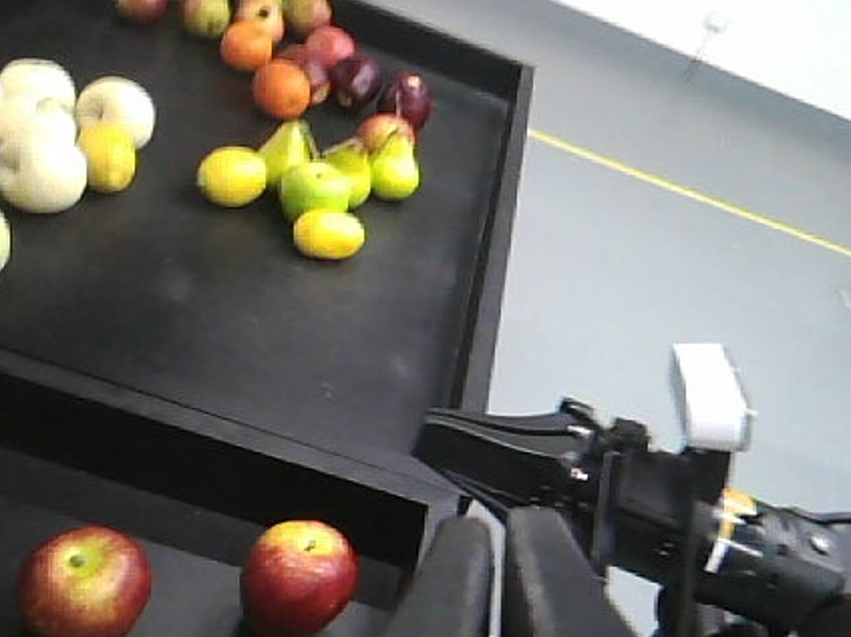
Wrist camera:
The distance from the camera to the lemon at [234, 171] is 108.8 centimeters.
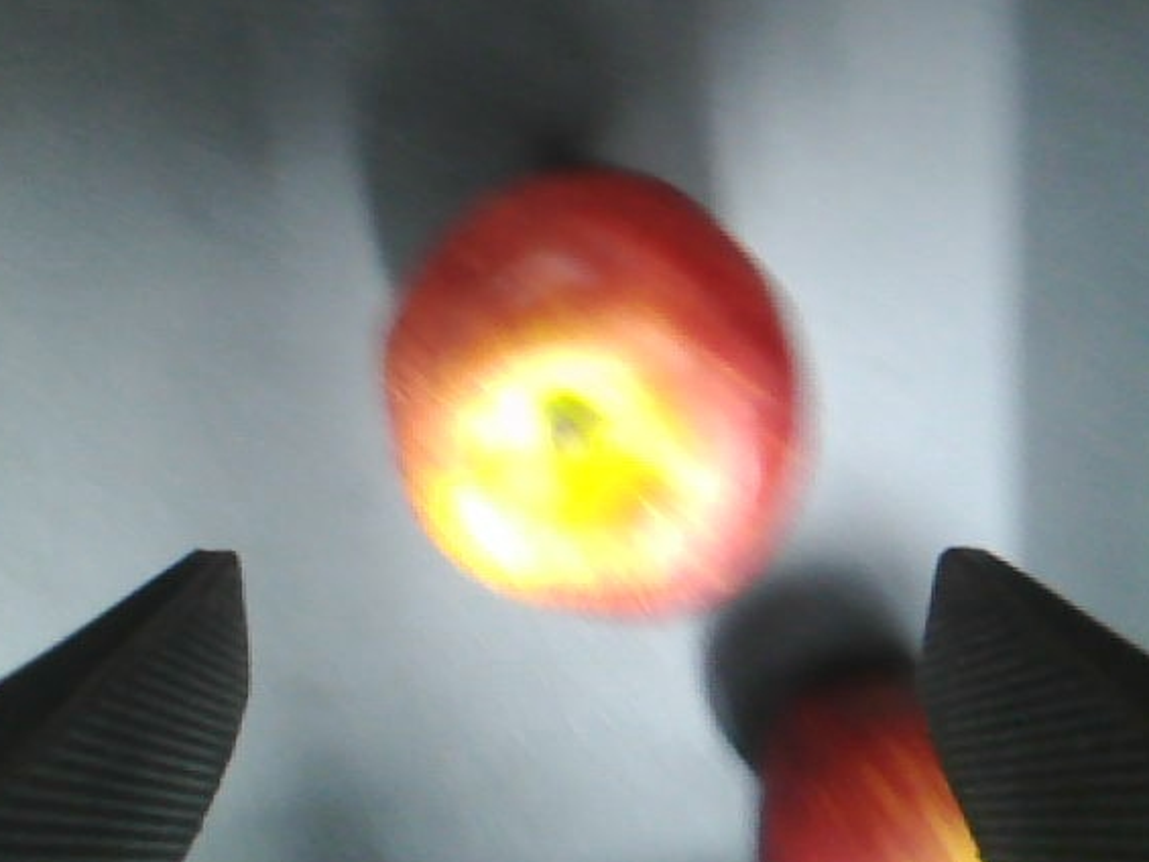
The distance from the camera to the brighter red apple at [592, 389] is 14.4 centimeters.
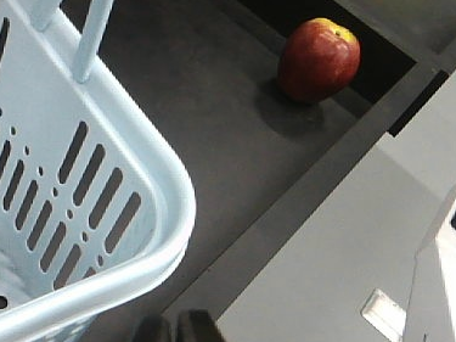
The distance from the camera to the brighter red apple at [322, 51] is 59.5 centimeters.
